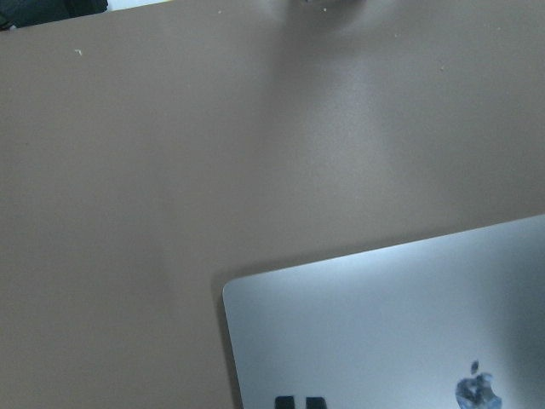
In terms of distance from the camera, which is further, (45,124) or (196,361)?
(45,124)

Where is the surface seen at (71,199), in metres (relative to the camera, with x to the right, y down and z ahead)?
(-0.151, -0.005, 0.297)

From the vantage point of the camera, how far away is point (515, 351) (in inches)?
11.03

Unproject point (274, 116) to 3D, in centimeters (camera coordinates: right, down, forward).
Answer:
(0.1, -7.5, 32.8)

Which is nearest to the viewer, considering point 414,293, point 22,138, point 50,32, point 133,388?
point 133,388

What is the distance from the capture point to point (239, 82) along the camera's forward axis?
0.334 m

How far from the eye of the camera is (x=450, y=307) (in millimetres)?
286

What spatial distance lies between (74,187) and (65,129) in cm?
5.1

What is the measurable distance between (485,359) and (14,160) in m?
0.376

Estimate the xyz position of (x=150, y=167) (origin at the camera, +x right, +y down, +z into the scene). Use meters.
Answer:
(-0.095, -0.031, 0.308)

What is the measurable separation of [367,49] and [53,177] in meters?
0.282

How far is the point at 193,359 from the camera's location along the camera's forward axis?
0.894ft

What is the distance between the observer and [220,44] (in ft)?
1.125

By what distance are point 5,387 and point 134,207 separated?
0.144m

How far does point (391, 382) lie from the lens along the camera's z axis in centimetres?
27.0

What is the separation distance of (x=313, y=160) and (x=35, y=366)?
0.809ft

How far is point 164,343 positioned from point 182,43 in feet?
0.804

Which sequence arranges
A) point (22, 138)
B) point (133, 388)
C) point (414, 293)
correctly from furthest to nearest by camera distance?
point (22, 138) → point (414, 293) → point (133, 388)

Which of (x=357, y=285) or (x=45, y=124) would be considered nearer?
(x=357, y=285)

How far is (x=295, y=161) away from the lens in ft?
1.042

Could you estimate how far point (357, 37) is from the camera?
13.95 inches

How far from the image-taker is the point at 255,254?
0.968 feet

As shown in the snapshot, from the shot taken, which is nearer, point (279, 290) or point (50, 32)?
point (279, 290)
